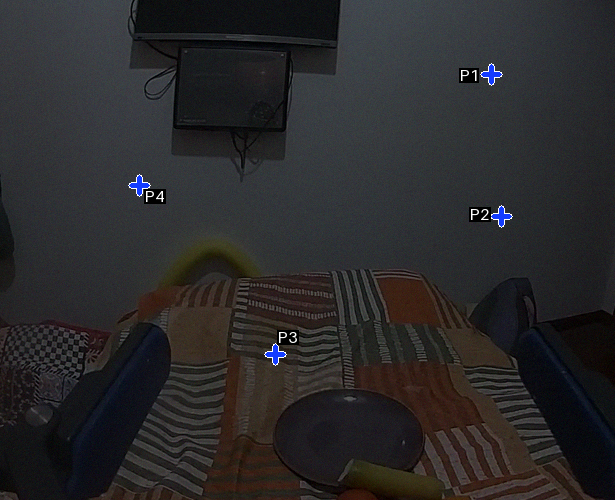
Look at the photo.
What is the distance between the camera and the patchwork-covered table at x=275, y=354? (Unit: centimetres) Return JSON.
{"value_cm": 71}
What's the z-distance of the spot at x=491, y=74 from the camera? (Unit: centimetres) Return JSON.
{"value_cm": 151}
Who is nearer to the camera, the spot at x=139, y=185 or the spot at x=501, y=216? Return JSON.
{"value": "spot at x=139, y=185"}
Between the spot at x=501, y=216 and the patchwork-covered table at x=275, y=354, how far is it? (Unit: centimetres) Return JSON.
{"value_cm": 138}
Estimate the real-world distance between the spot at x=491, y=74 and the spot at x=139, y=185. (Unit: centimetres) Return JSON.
{"value_cm": 147}
